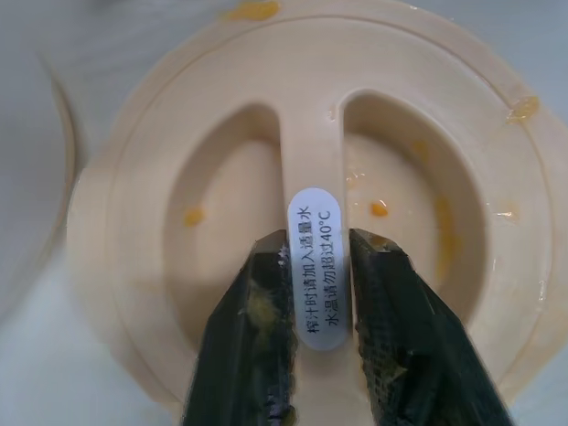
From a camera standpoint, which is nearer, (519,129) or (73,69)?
(519,129)

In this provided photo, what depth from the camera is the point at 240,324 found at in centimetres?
6.4

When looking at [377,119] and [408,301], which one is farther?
[377,119]

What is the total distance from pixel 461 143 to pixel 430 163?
0.011 meters

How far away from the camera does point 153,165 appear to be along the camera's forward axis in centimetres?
10.5

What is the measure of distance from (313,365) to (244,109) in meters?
0.072

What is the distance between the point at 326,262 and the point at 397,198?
0.036 m

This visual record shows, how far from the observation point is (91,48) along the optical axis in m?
0.124

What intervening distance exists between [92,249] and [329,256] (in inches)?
2.75

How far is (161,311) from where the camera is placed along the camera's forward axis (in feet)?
0.337

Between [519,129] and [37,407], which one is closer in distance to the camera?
[519,129]

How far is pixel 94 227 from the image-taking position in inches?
4.18

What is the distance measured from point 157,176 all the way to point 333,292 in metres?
0.060

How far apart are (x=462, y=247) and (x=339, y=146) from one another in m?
0.047

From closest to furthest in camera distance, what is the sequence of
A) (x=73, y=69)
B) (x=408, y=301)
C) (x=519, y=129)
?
(x=408, y=301) < (x=519, y=129) < (x=73, y=69)

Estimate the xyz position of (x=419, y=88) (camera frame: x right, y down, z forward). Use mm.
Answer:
(37, -35, 99)

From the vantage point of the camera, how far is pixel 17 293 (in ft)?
0.419

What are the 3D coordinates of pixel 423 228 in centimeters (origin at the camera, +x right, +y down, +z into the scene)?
(4.2, 0.5, 10.9)

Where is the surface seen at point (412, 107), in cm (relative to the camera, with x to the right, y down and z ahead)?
(3.5, -2.9, 9.9)

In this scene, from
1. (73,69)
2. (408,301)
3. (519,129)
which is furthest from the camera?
(73,69)

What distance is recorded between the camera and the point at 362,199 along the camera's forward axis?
4.27 inches

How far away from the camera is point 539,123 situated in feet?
0.306

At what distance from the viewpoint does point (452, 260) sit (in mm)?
106
